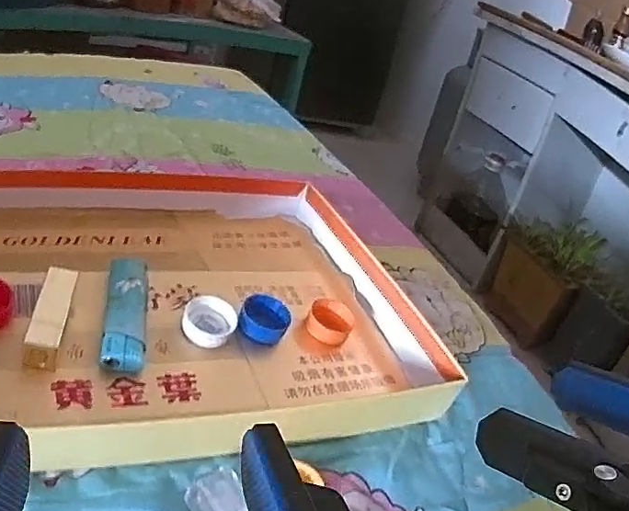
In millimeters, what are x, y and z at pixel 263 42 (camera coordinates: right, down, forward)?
(-91, -465, 1187)

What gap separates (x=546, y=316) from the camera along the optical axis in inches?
55.28

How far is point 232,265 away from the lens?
1.268 feet

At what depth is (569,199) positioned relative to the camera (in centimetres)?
157.5

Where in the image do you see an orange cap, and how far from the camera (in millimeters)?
[333, 321], 373 millimeters

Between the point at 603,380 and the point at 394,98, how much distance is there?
2.56 metres

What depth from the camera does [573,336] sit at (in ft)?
4.41

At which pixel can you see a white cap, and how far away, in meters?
[211,321], 0.326 meters

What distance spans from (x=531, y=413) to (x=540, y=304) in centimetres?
114.2

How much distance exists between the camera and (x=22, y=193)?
1.183ft

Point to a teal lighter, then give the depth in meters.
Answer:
(124, 314), 0.294 meters

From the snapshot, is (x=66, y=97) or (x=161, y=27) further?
(x=161, y=27)

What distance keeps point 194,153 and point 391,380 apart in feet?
1.03

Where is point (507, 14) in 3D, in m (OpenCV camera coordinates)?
(0.573, -0.649, 1.414)

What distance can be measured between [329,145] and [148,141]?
5.917 ft

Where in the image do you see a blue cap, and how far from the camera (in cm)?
(266,317), 34.7 cm

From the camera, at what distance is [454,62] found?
2314 millimetres

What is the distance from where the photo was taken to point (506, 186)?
166.5 cm

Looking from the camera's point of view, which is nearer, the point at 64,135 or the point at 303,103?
the point at 64,135

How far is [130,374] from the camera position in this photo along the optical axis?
0.28 m

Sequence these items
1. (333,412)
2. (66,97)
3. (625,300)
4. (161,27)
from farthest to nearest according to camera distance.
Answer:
(625,300) → (161,27) → (66,97) → (333,412)

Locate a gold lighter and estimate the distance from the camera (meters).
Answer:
(51, 321), 0.262 meters
